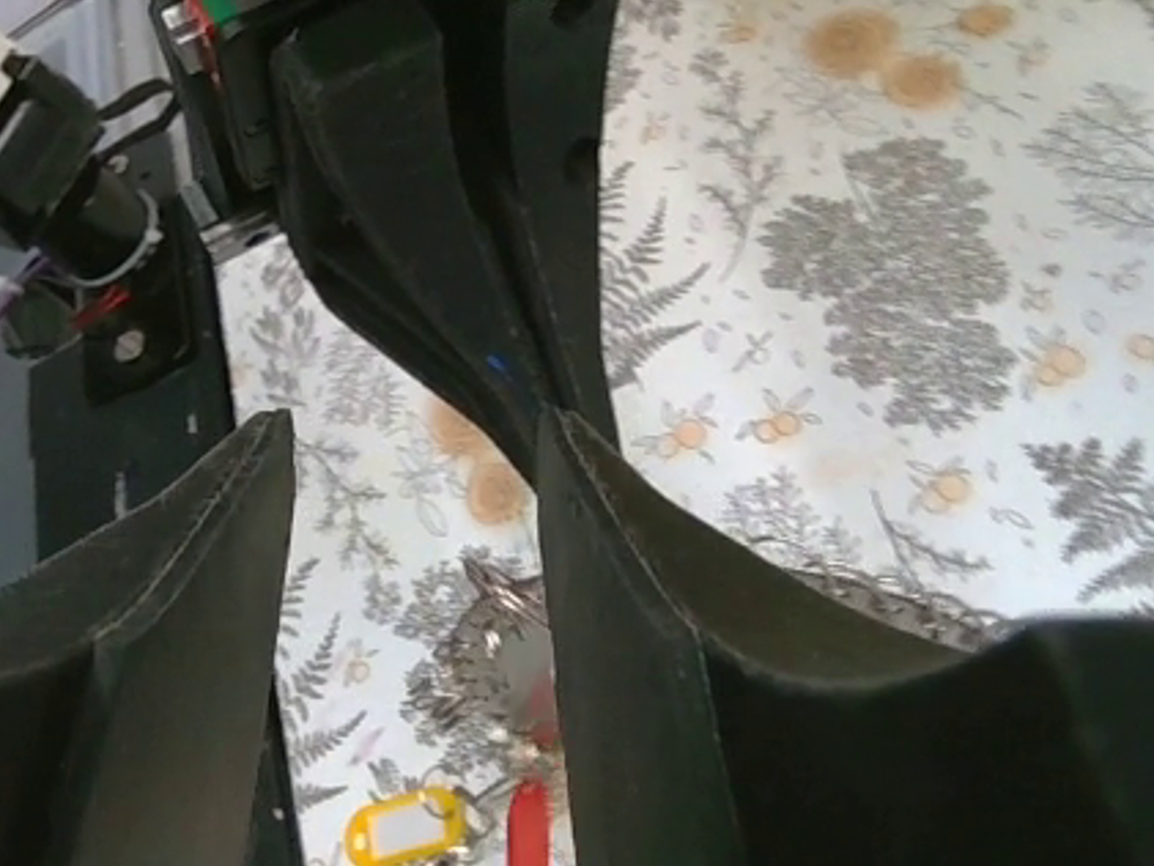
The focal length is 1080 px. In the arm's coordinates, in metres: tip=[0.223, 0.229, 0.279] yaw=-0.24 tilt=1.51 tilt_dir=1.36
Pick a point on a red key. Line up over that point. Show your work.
Red key: pixel (527, 815)
Going straight down, the gripper lands at: (783, 794)
Offset right in the picture ≈ -0.086 m
Offset up in the picture ≈ -0.001 m
Picture right, in the arm's axes = (cos(yaw), sin(yaw)) = (cos(-0.24), sin(-0.24)) = (0.971, -0.238)
Picture up, in the arm's axes = (-sin(yaw), cos(yaw)) = (0.238, 0.971)
Move = offset right × picture right + offset up × picture up = -0.086 × (0.971, -0.238) + (-0.001) × (0.238, 0.971) = (-0.084, 0.019) m
New position = tip + move = (0.223, 0.229) + (-0.084, 0.019) = (0.139, 0.248) m
Distance to move = √((-0.084)² + 0.019²) = 0.086 m
Lined up to begin with (within 0.02 m)? 0.086 ≥ 0.02, so no
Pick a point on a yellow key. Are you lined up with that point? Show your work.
Yellow key: pixel (418, 826)
Going straight down, the gripper lands at: (783, 794)
Offset right in the picture ≈ -0.130 m
Offset up in the picture ≈ 0.000 m
Picture right, in the arm's axes = (cos(yaw), sin(yaw)) = (cos(-0.24), sin(-0.24)) = (0.971, -0.238)
Picture up, in the arm's axes = (-sin(yaw), cos(yaw)) = (0.238, 0.971)
Move = offset right × picture right + offset up × picture up = -0.130 × (0.971, -0.238) + 0.000 × (0.238, 0.971) = (-0.126, 0.031) m
New position = tip + move = (0.223, 0.229) + (-0.126, 0.031) = (0.097, 0.260) m
Distance to move = √((-0.126)² + 0.031²) = 0.130 m
Lined up (within 0.02 m)? 0.130 ≥ 0.02, so no
